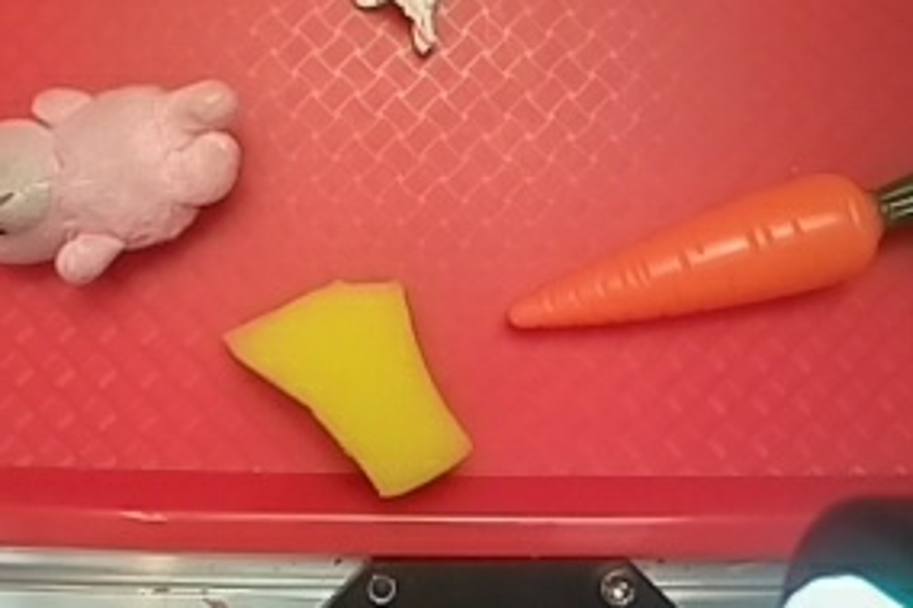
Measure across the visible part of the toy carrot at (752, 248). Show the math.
Physical span: about 2.6 cm
Edge pixels: (736, 205), (773, 301)
Span in the image = sqrt((773 - 736)^2 + (301 - 205)^2) = 103 px
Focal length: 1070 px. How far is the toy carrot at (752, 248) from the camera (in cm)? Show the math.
Depth = focal length * physical span / span in the image = 1070 * 2.6 / 103 = 27.0 cm
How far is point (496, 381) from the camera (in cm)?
28.1
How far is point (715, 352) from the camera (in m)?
0.281
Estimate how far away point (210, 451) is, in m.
0.282
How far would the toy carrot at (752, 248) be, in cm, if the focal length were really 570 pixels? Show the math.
Depth = focal length * physical span / span in the image = 570 * 2.6 / 103 = 14.4 cm
